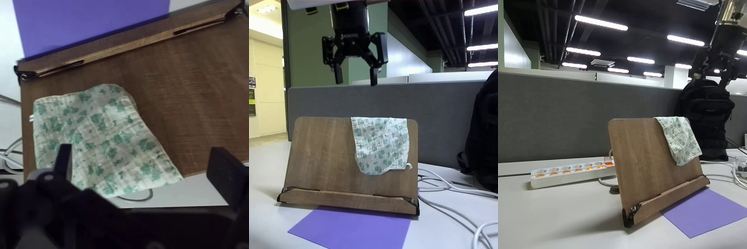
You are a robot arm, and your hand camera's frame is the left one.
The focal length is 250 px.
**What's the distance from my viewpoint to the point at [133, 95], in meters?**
0.393

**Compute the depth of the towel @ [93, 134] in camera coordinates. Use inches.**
13.4

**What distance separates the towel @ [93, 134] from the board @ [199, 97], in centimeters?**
16.2

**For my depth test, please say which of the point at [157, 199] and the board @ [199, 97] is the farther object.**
point at [157, 199]

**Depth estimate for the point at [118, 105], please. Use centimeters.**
36.2

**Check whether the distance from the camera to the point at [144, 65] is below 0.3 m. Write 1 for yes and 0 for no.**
0

